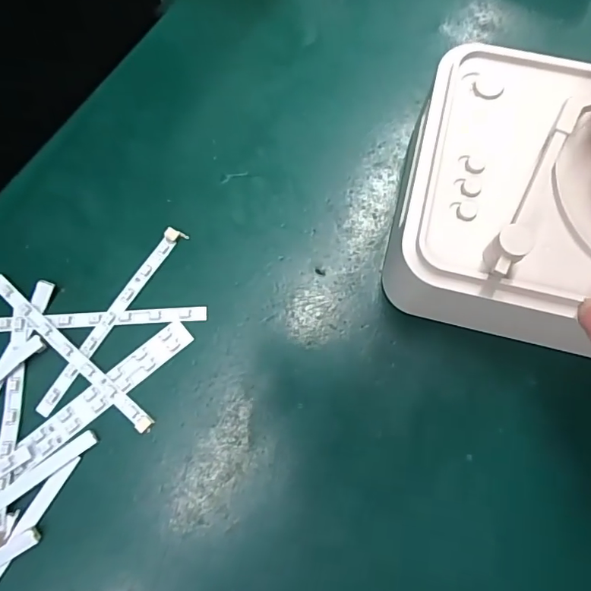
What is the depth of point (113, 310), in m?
0.194
